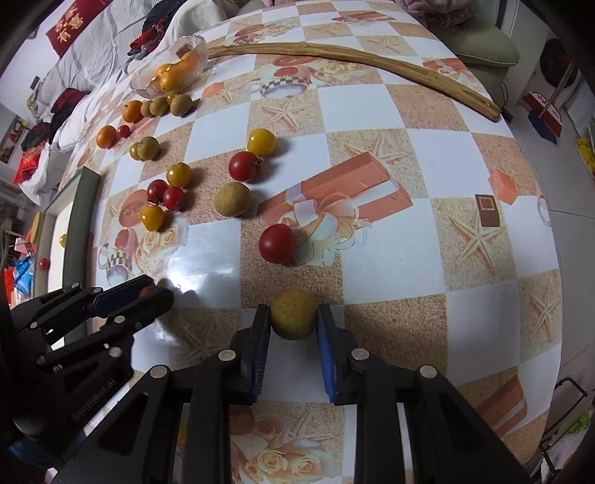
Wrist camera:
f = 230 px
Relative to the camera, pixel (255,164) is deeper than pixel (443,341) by 0.039 m.
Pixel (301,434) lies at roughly 0.117 m from the camera.
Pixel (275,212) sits 0.155 m from the camera.
